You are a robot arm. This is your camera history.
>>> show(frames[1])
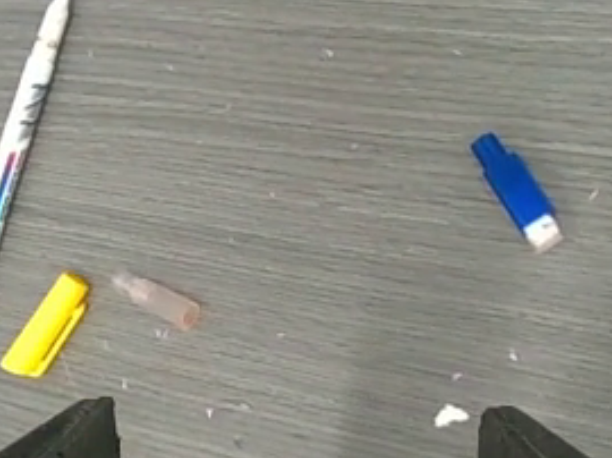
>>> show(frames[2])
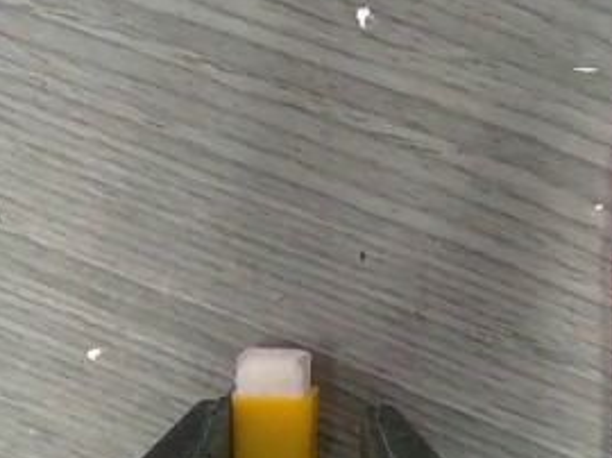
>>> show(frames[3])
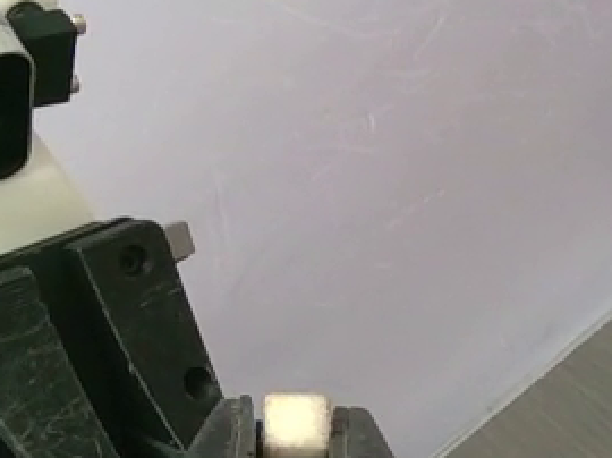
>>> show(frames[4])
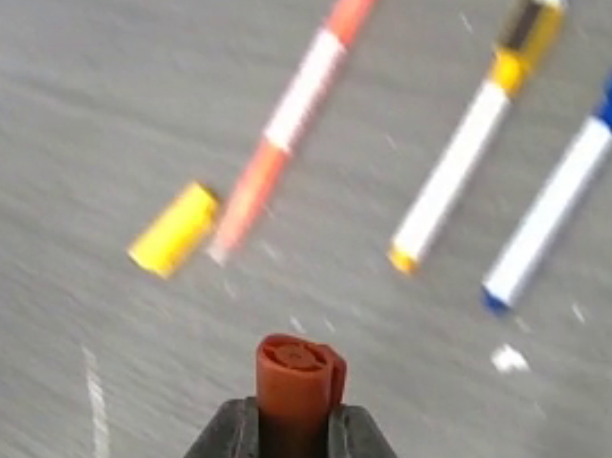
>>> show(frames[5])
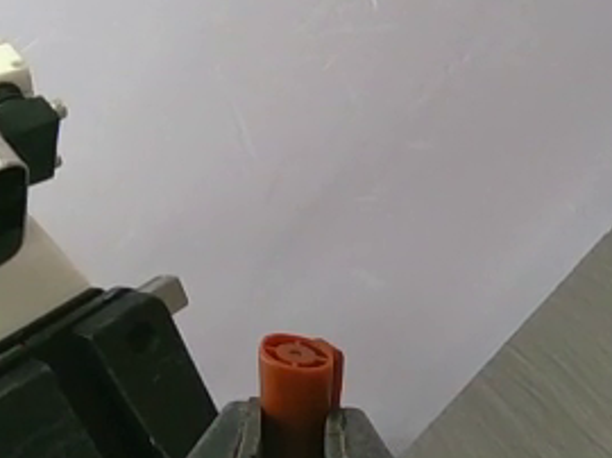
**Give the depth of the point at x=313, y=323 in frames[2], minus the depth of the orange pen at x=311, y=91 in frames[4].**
-211 millimetres.

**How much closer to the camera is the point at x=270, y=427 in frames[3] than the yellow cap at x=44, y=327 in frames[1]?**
193 millimetres.

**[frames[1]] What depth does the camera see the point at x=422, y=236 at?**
About 292 millimetres.

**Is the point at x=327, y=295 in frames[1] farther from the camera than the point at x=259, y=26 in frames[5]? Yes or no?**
No.

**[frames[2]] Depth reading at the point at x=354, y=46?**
About 149 millimetres.

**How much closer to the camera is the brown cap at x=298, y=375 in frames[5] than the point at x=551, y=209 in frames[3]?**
663 millimetres.

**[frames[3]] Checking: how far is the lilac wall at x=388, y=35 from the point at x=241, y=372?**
About 299 millimetres.

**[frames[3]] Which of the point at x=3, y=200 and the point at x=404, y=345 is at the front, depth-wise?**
The point at x=3, y=200.

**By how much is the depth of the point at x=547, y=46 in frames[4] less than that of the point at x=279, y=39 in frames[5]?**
380 millimetres.

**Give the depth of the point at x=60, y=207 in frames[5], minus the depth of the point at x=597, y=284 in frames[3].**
-120 millimetres.

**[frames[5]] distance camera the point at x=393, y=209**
About 750 millimetres.

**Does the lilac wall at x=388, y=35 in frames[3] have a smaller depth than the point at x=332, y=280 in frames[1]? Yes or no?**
No.

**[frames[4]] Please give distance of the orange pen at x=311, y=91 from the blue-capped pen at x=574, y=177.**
About 114 millimetres.

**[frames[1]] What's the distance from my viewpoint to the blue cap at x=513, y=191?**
About 274 millimetres.

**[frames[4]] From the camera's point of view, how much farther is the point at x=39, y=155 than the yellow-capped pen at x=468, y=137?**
About 109 millimetres.

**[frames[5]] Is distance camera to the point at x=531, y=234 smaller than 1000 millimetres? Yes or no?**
Yes.

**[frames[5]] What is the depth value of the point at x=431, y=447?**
About 711 millimetres.

